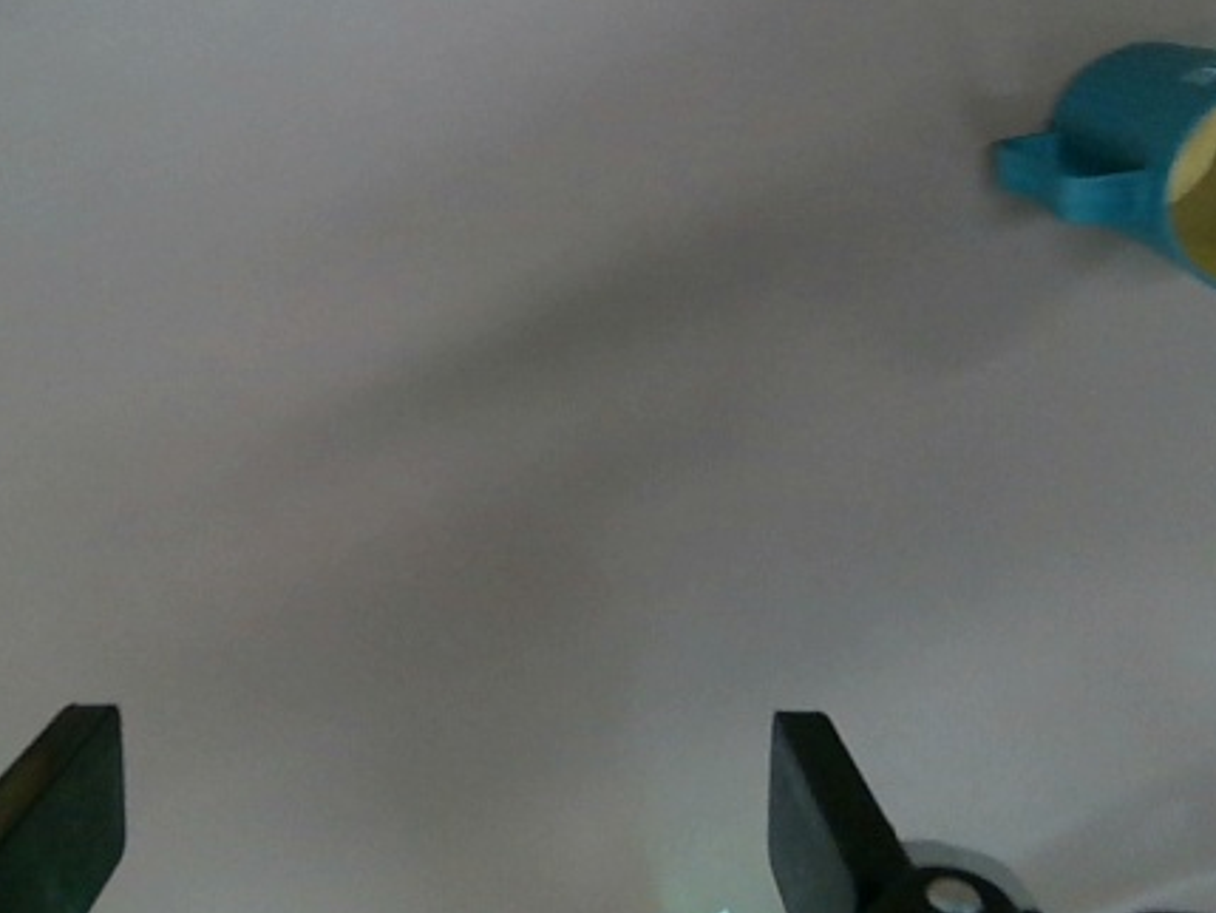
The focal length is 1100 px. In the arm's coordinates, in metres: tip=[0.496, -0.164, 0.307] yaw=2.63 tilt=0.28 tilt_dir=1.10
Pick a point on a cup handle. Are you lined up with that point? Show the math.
Cup handle: pixel (1030, 163)
Going straight down, the gripper lands at: (482, 191)
Gap right in the picture ≈ 0.215 m
Gap up in the picture ≈ 0.015 m
Picture right, in the arm's axes = (cos(yaw), sin(yaw)) = (cos(2.63), sin(2.63)) = (-0.872, 0.490)
Picture up, in the arm's axes = (-sin(yaw), cos(yaw)) = (-0.490, -0.872)
Move = gap right · picture right + gap up · picture up = 0.215 · (-0.872, 0.490) + 0.015 · (-0.490, -0.872) = (-0.195, 0.092) m
New position = tip + move = (0.496, -0.164) + (-0.195, 0.092) = (0.301, -0.072) m
Length of the move = √((-0.195)² + 0.092²) = 0.216 m
Lined up (within 0.02 m)? 0.216 ≥ 0.02, so no
